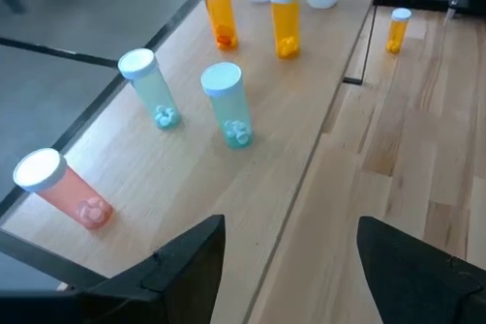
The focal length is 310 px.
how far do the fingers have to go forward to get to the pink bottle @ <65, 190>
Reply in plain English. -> Counting only the direction the gripper points, the pink bottle @ <65, 190> is ahead of the jaw tips by 2.8 inches.
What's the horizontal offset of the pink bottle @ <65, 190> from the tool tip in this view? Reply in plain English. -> Centering the tool tip on the pink bottle @ <65, 190> calls for a sideways translation of 5.1 inches left.
